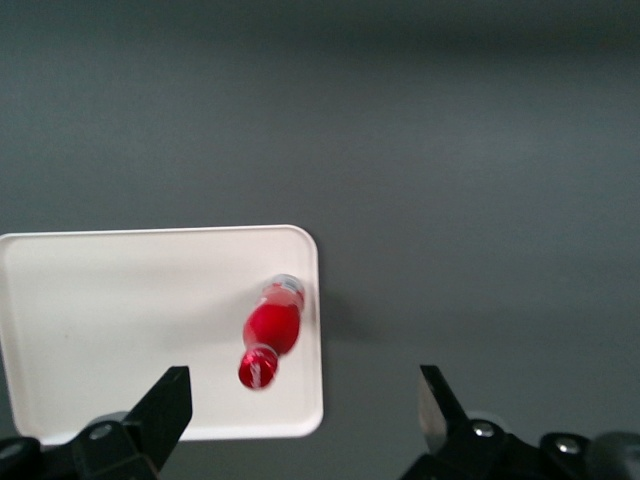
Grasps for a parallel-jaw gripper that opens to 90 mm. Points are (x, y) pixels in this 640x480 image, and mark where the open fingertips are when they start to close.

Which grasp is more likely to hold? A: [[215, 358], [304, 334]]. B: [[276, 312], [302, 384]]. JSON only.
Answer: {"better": "A", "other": "slips"}

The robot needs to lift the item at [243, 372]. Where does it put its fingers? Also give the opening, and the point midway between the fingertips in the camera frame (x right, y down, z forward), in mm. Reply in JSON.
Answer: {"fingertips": [[234, 336], [295, 352]], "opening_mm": 51, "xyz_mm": [-48, 84, 311]}

